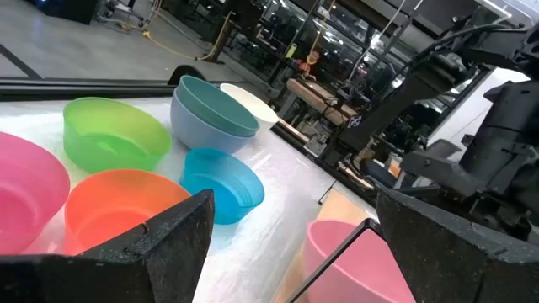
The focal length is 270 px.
the blue bowl at <216, 172> axial distance ahead of gripper: 27 cm
the blue bowl at <216, 172> left-right relation to gripper: left
the teal bowl at <200, 103> fingertip range: 30 cm
